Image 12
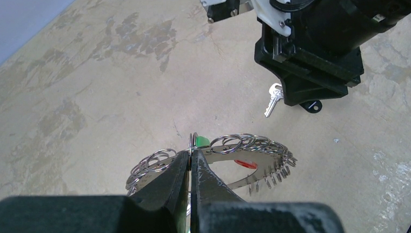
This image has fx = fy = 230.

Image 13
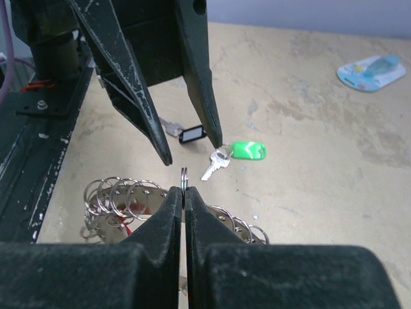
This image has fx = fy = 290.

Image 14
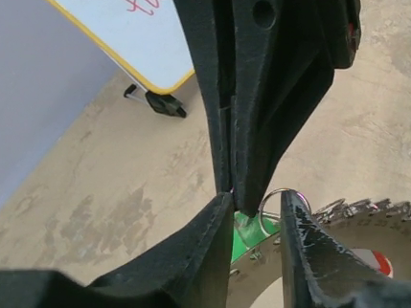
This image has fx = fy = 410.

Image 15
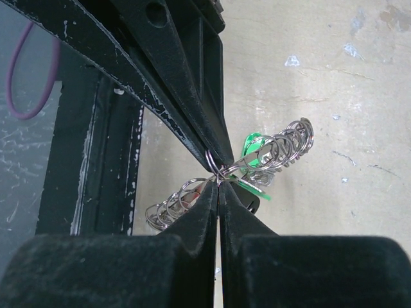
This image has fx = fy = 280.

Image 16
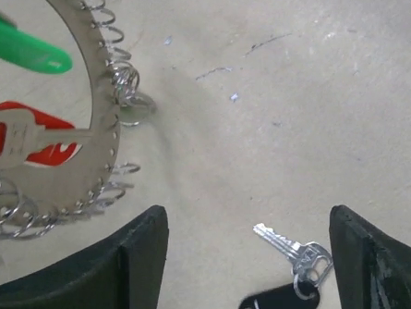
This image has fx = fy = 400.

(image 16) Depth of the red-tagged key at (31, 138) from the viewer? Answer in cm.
18.0
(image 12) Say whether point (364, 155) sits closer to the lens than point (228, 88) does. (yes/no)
yes
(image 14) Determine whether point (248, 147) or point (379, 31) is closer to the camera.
point (248, 147)
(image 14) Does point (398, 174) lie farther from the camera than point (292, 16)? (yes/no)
yes
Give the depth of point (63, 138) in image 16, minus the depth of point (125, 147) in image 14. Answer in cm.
-39.8
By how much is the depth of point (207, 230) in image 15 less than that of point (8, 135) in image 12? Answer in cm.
31.4
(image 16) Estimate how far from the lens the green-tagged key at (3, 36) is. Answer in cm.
15.6
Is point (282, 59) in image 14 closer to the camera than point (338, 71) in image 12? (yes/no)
yes
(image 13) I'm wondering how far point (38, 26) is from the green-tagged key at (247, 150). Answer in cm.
29.9
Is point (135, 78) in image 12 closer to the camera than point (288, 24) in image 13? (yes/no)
yes
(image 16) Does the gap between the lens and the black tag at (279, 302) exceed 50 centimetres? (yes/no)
no
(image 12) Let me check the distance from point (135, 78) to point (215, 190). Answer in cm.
34.0
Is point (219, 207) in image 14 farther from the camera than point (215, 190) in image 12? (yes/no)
yes
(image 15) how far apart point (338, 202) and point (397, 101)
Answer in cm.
13.4
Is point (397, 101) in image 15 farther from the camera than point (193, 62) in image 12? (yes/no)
no
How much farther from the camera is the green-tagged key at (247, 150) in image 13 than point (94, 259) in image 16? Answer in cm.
29.3
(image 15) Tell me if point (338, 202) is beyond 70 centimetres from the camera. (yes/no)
no
